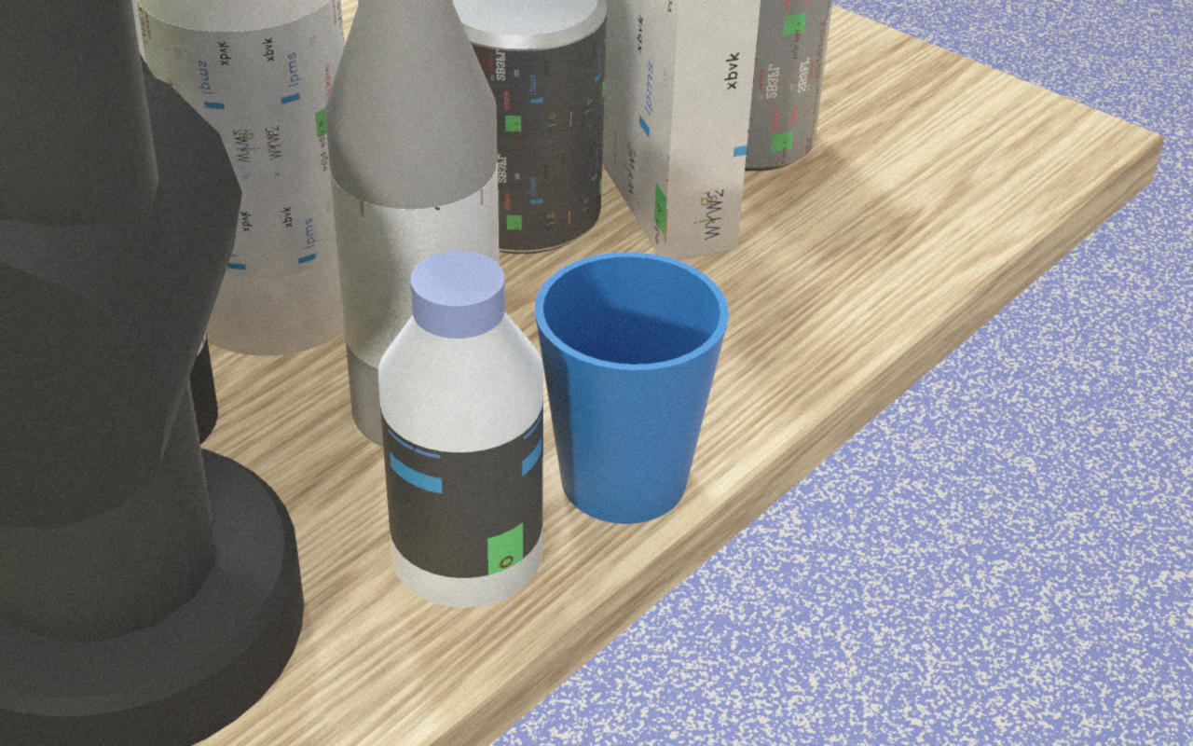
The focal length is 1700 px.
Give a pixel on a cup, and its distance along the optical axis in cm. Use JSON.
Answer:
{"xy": [624, 407], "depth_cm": 58.8}

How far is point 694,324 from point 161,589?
213 mm

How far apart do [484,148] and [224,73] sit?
0.107 metres

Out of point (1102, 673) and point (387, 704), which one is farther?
point (1102, 673)

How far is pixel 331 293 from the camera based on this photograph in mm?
702

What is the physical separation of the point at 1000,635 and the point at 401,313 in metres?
1.347

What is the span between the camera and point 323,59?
0.640 metres

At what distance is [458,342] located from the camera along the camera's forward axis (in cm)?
54.1

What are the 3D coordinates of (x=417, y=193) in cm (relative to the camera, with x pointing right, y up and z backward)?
(-6.2, 6.2, -58.5)

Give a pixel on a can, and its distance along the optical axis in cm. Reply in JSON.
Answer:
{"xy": [543, 114], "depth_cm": 71.8}

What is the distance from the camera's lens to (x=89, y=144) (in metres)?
0.437

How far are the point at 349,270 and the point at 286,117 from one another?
0.068 meters

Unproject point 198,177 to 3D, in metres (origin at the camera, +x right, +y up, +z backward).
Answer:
(-0.117, 0.058, -0.501)

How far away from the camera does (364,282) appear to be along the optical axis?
0.615m

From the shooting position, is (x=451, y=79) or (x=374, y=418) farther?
(x=374, y=418)

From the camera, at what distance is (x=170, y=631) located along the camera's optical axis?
21.36 inches

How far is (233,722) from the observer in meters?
0.559

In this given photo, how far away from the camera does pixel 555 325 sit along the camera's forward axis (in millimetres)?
620

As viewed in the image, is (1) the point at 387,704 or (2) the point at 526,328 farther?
(2) the point at 526,328
